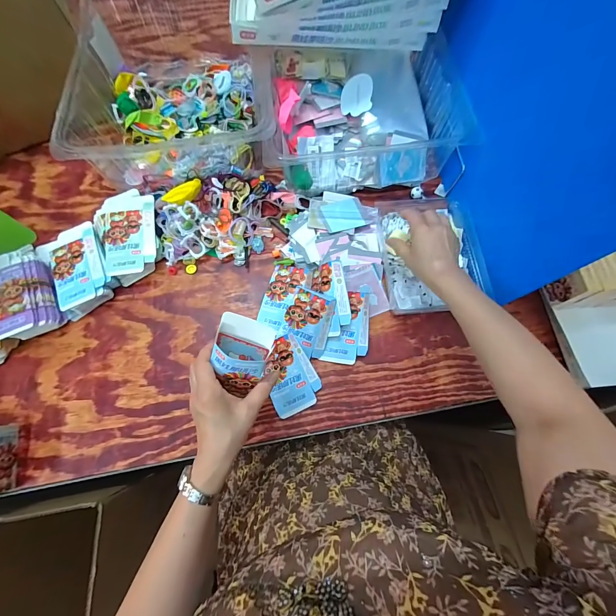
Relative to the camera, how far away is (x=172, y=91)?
0.631m

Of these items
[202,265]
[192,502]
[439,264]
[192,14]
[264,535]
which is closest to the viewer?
[192,502]

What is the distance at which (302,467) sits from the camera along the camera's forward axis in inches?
17.57

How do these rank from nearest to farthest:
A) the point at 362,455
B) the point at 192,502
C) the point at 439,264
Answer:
the point at 192,502
the point at 439,264
the point at 362,455

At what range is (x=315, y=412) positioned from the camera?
1.596 feet

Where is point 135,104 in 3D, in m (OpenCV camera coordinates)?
(-0.342, -0.403, 0.601)

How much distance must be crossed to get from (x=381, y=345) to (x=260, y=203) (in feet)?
1.133

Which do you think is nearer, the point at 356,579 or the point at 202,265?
the point at 356,579

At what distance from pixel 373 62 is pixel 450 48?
0.596 ft

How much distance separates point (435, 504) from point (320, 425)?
0.660 ft

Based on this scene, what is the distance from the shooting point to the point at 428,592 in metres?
0.193

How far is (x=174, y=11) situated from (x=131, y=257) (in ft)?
2.398

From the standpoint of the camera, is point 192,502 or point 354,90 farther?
point 354,90

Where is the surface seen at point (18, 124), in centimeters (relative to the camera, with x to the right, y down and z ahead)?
(-60.5, -38.2, 63.4)

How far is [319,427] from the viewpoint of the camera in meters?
0.484

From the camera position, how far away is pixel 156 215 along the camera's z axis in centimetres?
56.5

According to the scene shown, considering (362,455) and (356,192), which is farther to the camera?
(356,192)

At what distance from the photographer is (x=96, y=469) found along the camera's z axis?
46.3 cm

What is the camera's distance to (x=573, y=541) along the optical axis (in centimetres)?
20.1

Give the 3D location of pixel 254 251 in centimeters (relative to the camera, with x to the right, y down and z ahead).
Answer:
(-10.0, -10.6, 57.2)

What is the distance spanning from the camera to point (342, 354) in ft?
1.659

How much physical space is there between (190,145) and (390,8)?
1.378 feet

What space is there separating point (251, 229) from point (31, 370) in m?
0.444
